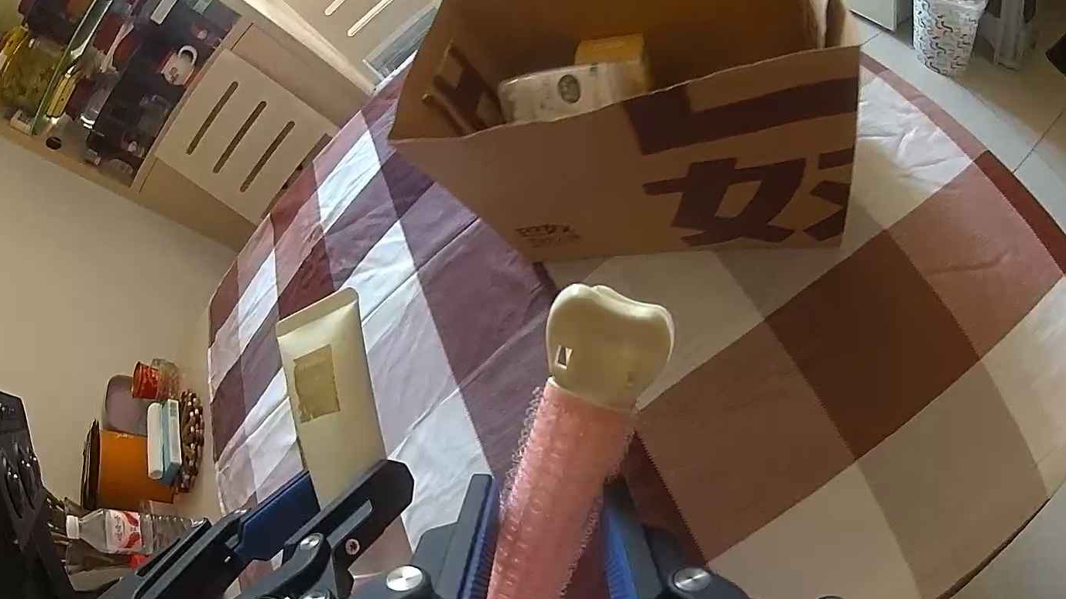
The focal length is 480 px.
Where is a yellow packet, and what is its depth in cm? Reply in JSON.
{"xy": [611, 53], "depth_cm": 26.3}
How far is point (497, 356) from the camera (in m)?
0.351
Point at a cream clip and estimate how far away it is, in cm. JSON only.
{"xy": [608, 339], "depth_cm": 10.0}
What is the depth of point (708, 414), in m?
0.270
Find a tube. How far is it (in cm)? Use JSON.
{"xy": [326, 392], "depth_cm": 15.5}
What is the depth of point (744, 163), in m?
0.189
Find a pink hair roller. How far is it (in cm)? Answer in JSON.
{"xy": [555, 499], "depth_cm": 11.1}
